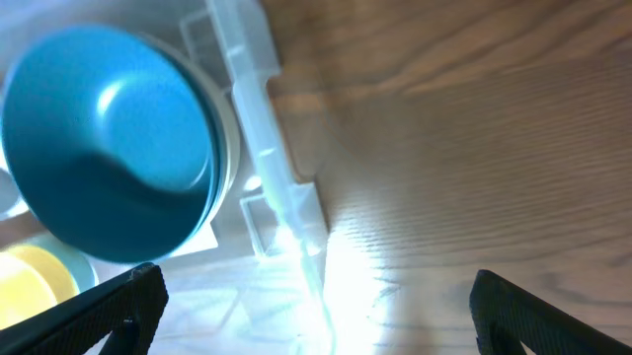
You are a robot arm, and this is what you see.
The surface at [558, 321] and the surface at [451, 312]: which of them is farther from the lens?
The surface at [451, 312] is deeper.
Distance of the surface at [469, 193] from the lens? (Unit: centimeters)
The camera is 28.2 cm from the surface at [469, 193].
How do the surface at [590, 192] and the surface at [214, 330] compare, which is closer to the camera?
The closer one is the surface at [590, 192].
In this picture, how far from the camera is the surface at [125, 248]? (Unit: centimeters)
Approximately 25.7 cm.
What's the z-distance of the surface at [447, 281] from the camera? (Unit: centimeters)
It's 30.5 cm away.
